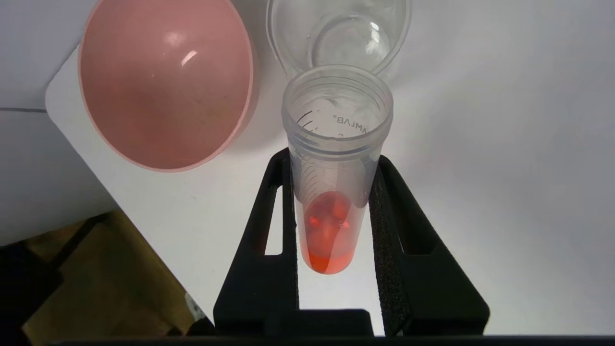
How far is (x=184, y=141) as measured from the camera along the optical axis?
289mm

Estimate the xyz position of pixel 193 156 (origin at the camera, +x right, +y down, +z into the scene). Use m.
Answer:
(-0.094, -0.012, 0.262)

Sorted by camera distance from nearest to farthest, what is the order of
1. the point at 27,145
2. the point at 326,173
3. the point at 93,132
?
the point at 326,173
the point at 93,132
the point at 27,145

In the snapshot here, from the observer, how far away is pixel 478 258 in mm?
274

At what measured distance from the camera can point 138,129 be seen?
0.892ft

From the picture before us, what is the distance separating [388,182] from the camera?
10.6 cm

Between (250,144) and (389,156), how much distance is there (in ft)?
0.45

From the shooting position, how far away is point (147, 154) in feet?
0.84

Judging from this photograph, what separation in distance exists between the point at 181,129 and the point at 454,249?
0.911 feet

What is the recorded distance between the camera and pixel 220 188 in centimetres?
32.5

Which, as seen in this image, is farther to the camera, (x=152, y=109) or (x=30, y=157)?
(x=30, y=157)

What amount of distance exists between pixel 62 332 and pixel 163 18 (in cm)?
177.3

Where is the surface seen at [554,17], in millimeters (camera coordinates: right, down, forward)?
(193, -119, 237)

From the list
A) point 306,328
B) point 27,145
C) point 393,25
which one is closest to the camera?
point 306,328

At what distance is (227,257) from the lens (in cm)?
33.5

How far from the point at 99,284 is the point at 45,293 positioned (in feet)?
1.57

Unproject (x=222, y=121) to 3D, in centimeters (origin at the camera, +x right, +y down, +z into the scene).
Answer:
(-7.9, -4.7, 29.8)

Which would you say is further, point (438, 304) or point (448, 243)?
point (448, 243)

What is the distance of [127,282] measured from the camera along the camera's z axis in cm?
132.6

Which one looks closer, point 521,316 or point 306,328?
point 306,328

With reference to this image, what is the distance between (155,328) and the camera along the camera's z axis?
1.33m

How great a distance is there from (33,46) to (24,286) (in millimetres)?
894

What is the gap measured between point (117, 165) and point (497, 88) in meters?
0.39
